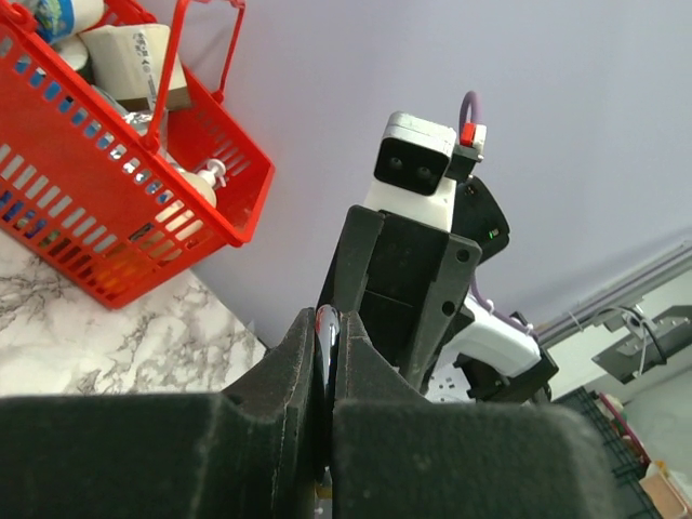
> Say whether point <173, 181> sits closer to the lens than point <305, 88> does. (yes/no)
yes
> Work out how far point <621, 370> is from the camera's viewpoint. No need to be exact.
~73 cm
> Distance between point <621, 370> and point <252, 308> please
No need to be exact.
~70 cm
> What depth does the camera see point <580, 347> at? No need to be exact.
~264 cm
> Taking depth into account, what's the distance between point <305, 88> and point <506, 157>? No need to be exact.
~36 cm
